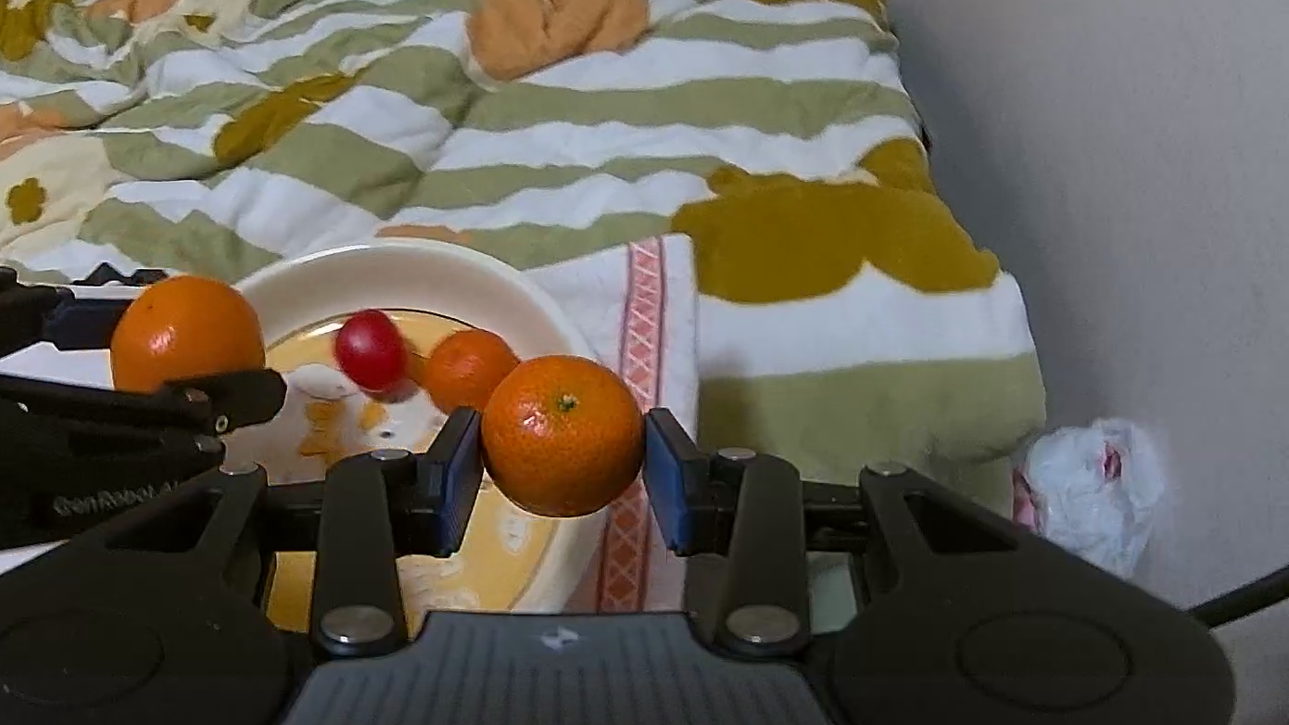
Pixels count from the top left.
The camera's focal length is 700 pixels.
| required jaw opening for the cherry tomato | 0.033 m. |
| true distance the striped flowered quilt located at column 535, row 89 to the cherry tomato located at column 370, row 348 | 0.540 m. |
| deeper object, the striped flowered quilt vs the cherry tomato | The striped flowered quilt. |
